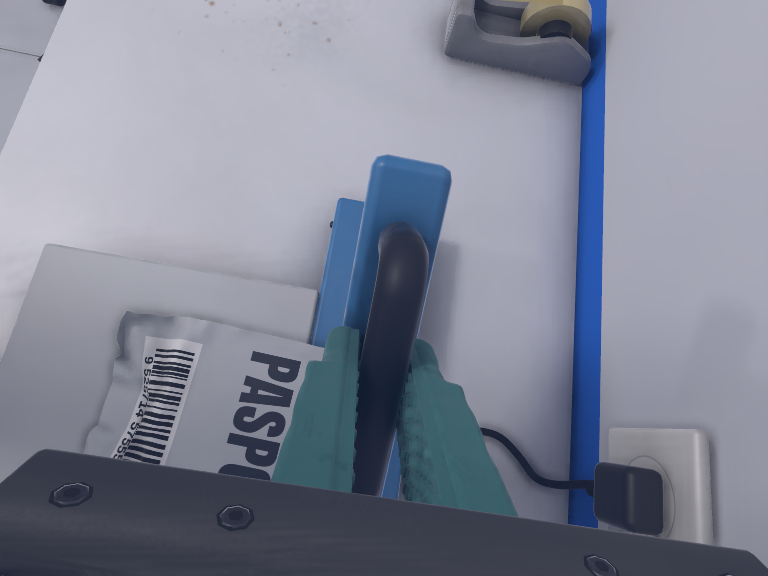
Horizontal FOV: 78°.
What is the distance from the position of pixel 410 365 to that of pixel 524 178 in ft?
1.186

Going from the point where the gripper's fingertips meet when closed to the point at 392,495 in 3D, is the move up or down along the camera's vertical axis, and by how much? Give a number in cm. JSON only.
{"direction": "down", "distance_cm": 11.4}

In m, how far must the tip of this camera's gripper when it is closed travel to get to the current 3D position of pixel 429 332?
0.233

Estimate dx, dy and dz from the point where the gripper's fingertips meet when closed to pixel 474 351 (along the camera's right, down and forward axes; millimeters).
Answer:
(81, 27, 230)

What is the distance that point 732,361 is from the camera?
25.7 cm

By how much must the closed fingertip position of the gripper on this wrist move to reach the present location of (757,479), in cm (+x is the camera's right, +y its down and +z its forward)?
(18.3, 6.4, 4.7)

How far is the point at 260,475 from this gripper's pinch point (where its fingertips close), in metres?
0.184

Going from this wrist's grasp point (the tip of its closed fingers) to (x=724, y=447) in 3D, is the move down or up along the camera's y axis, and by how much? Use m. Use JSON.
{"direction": "down", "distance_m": 0.056}

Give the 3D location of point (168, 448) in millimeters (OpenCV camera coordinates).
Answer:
(-143, 106, 316)

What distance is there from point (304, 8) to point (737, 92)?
1.290 feet

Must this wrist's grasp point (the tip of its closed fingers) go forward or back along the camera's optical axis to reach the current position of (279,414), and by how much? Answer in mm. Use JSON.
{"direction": "forward", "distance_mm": 148}

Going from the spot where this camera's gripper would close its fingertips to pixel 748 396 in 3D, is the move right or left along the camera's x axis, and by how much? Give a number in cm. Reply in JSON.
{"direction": "right", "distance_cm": 18.9}

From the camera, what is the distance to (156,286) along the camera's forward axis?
345 mm

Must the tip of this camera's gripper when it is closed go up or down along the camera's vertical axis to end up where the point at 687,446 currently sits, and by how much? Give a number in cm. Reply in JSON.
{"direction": "down", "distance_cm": 5.9}

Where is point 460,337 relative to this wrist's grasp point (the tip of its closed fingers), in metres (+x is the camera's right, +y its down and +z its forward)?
(0.069, 0.015, 0.231)

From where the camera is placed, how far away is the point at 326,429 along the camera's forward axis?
106 millimetres

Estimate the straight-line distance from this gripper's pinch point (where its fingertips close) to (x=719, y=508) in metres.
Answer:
0.208

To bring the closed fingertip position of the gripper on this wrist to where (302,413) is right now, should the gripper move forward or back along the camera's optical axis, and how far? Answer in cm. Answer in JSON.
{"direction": "back", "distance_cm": 7.2}

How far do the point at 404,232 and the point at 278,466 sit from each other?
0.083 metres

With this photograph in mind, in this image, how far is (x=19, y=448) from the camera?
306 mm
